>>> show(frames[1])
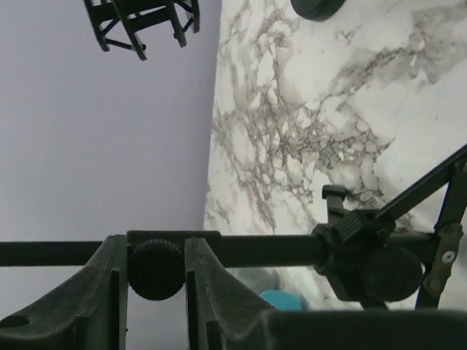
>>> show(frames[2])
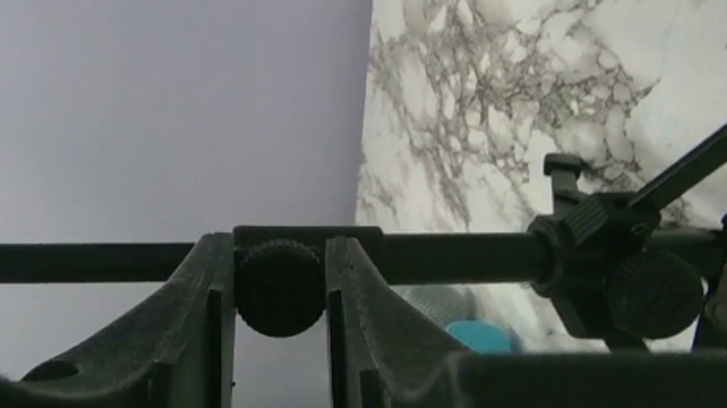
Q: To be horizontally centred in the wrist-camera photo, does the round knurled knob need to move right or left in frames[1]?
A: left
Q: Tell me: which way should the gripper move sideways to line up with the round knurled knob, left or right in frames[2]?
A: right
